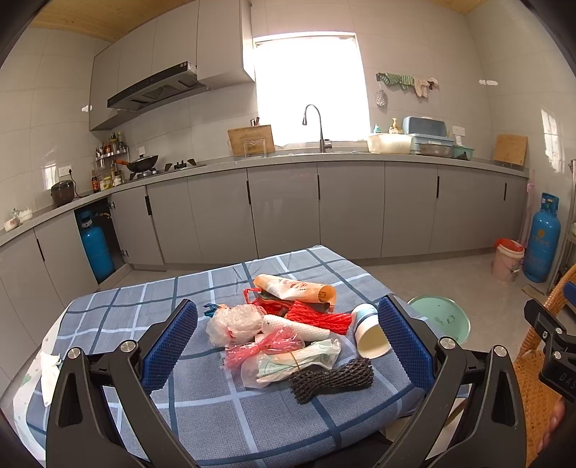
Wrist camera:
[request] I want the one farther from the camera, the spot at x=375, y=243 or the spot at x=284, y=146.
[reply] The spot at x=284, y=146
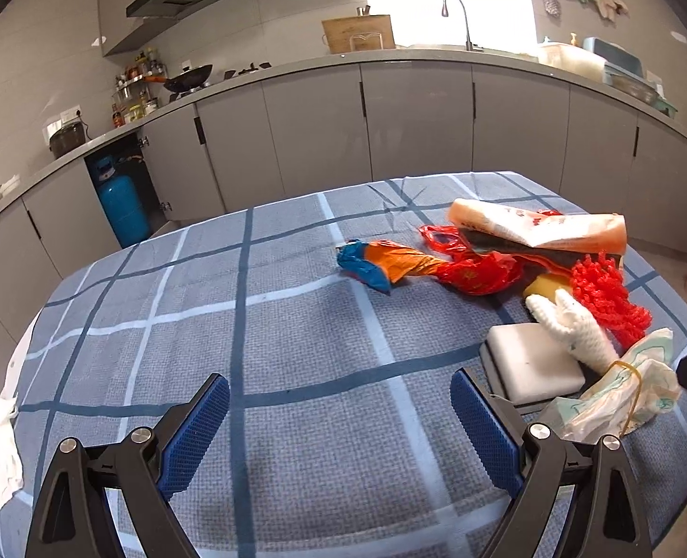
[request] I want the one farther from the camera, the spot at x=348, y=510 or the spot at x=385, y=292.
[reply] The spot at x=385, y=292
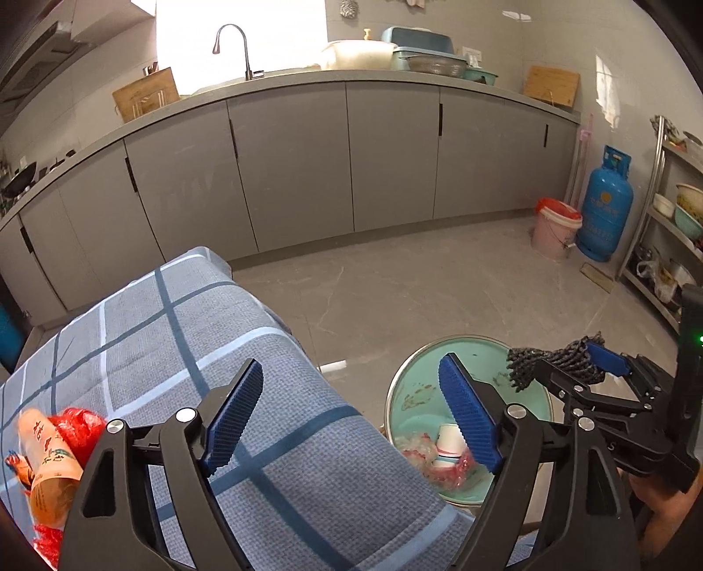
[request] I want the one farther from the camera, the spot at x=139, y=323 or the spot at x=150, y=219.
[reply] The spot at x=150, y=219
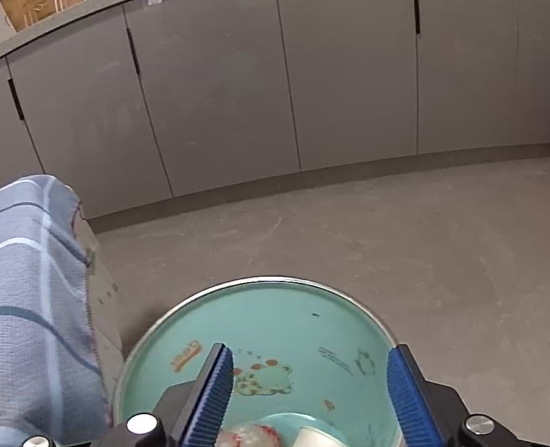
[request] I want the one farther from the camera, the spot at x=486, y=27 or the spot at x=420, y=389.
[reply] The spot at x=486, y=27
